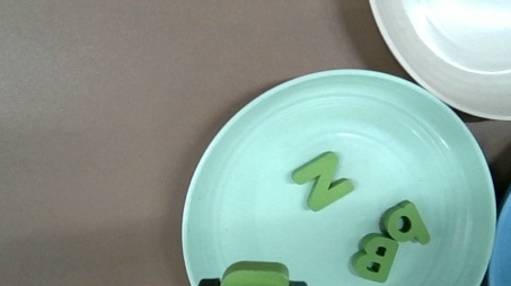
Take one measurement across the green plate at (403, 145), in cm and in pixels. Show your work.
Actual span ≈ 19.4 cm
Opposite edges: (208, 147), (489, 258)
Span in pixels = √((489 - 208)² + (258 - 147)²) = 302 px
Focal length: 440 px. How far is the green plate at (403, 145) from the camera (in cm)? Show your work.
Depth = focal length × actual span / span in pixels = 440 × 19.4 / 302 = 28.3 cm
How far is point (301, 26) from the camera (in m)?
0.275
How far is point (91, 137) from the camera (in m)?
0.270
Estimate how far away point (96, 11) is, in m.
0.260
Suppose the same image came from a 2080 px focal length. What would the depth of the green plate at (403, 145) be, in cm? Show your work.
Depth = focal length × actual span / span in pixels = 2080 × 19.4 / 302 = 133.6 cm
